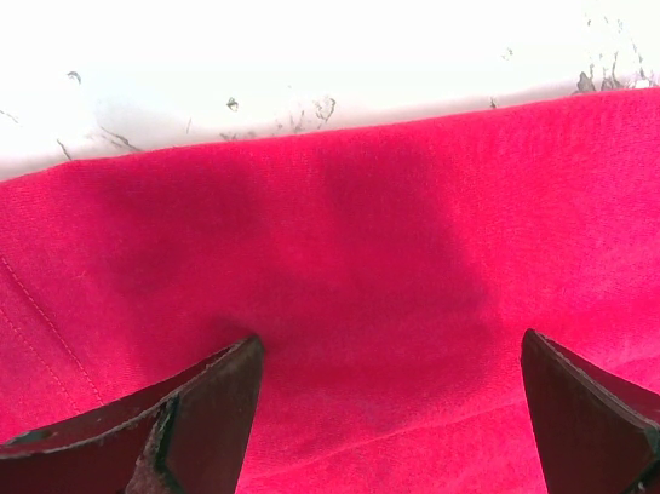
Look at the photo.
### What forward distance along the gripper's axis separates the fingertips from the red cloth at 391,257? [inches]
0.6 inches

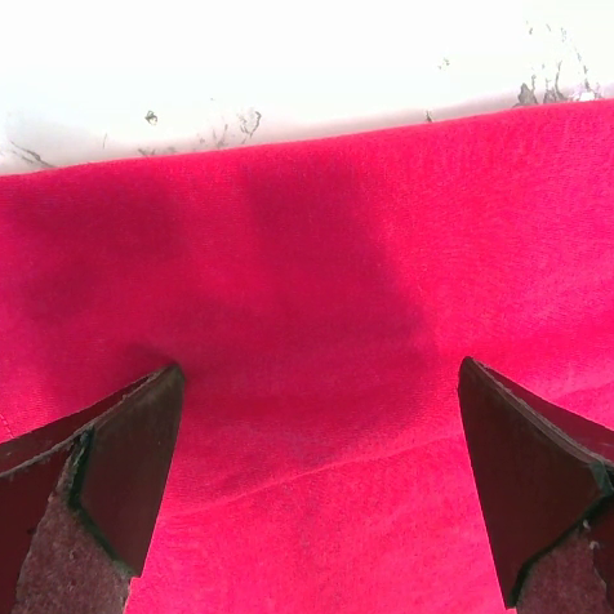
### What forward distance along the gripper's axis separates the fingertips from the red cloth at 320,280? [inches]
0.6 inches

